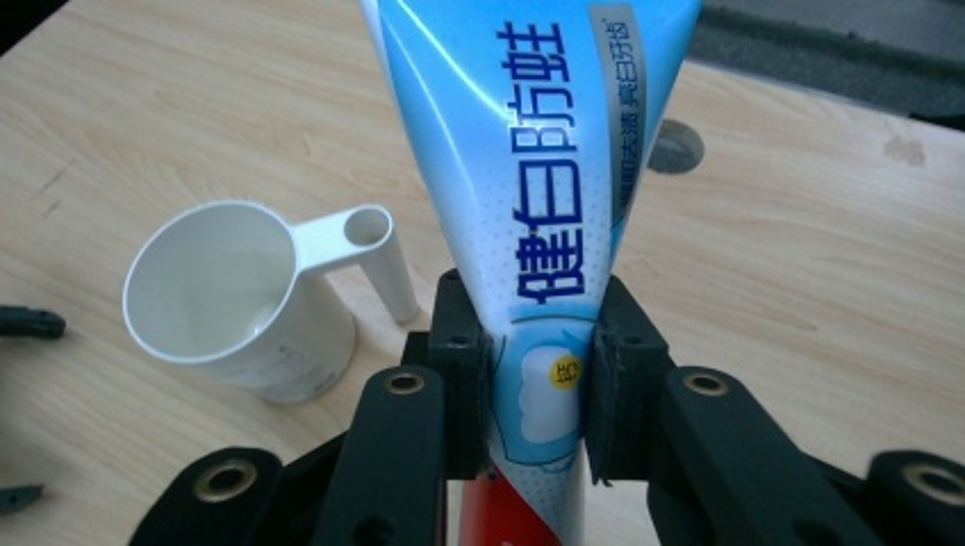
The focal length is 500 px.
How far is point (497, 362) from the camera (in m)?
0.083
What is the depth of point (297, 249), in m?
0.207
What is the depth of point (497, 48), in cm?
7.4
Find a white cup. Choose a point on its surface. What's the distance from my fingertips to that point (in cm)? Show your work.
Where the fingertips would meet: pixel (520, 301), depth ≈ 11.2 cm
White cup: pixel (235, 312), depth ≈ 27.1 cm
Ahead = object depth − fingertip depth = 27.1 − 11.2 = 15.9 cm
Right of the fingertips ≈ -14.4 cm
Down from the fingertips ≈ 1.6 cm
Distance = √(ahead² + right² + down²) = √(15.9² + (-14.4)² + 1.6²) = 21.5 cm
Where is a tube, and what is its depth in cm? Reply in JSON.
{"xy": [531, 83], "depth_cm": 7.4}
